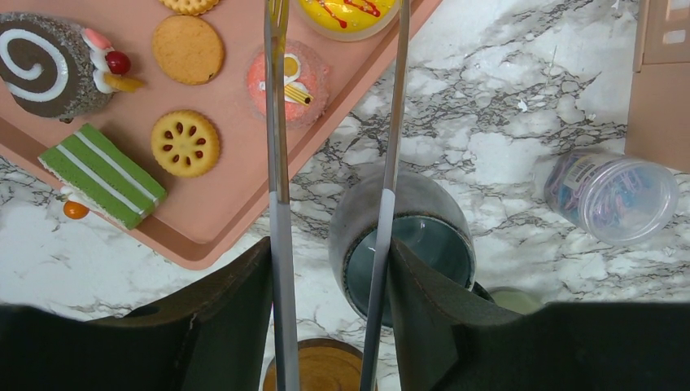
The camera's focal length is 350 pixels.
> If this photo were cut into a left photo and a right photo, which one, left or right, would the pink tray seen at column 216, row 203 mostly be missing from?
right
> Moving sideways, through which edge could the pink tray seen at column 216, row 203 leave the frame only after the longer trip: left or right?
right
